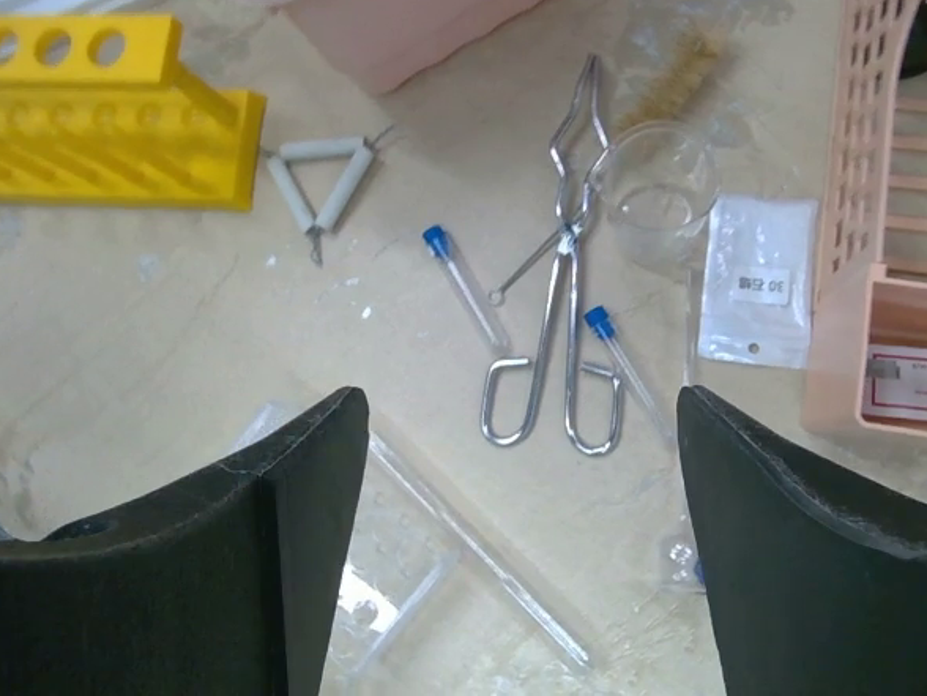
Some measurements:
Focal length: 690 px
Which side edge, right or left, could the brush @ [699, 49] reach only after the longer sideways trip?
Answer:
left
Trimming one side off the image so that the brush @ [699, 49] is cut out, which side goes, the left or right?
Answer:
right
